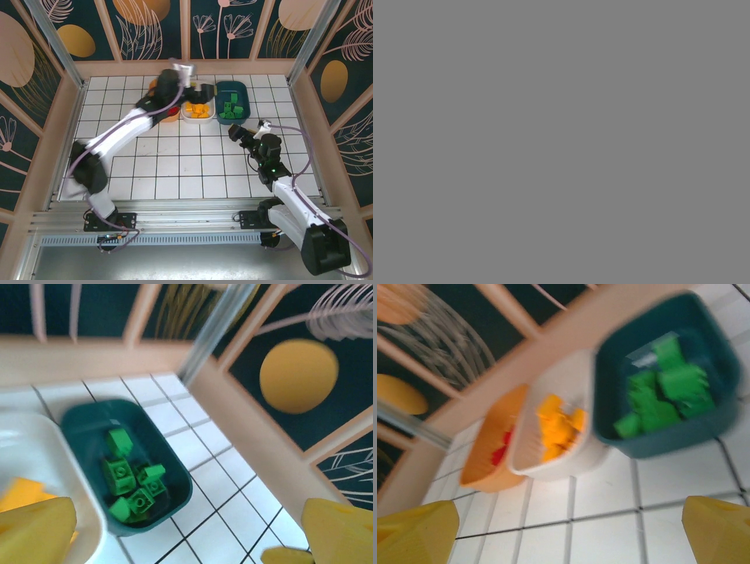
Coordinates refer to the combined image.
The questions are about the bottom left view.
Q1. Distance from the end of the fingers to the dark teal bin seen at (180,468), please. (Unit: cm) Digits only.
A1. 33.3

